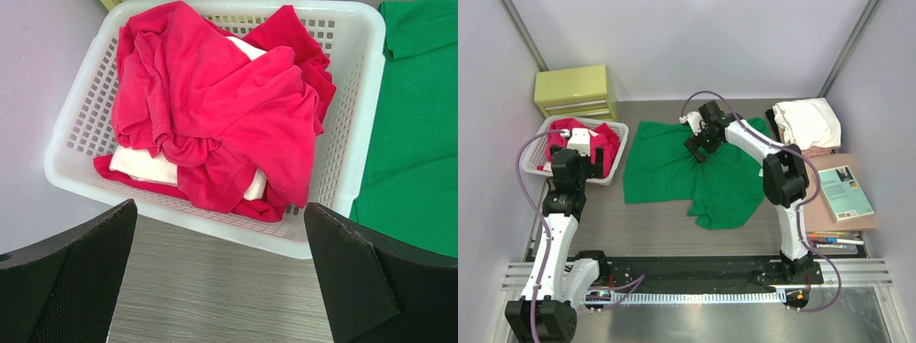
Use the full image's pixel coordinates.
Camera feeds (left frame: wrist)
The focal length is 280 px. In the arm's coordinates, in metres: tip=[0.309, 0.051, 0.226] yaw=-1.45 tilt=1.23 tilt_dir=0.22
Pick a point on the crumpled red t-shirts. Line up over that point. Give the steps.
Crumpled red t-shirts: pixel (215, 114)
Going straight down, the gripper lands at: (257, 232)
Error right in the picture ≈ -0.038 m
Error up in the picture ≈ 0.119 m
Picture right, in the arm's axes = (cos(yaw), sin(yaw)) = (cos(-1.45), sin(-1.45)) = (0.121, -0.993)
Picture up, in the arm's axes = (-sin(yaw), cos(yaw)) = (0.993, 0.121)
Move = error right · picture right + error up · picture up = -0.038 · (0.121, -0.993) + 0.119 · (0.993, 0.121) = (0.114, 0.052) m
New position = tip + move = (0.309, 0.051) + (0.114, 0.052) = (0.423, 0.103) m
Length of the move = √(0.114² + 0.052²) = 0.125 m
Lined up already (within 0.02 m)? 0.125 ≥ 0.02, so no
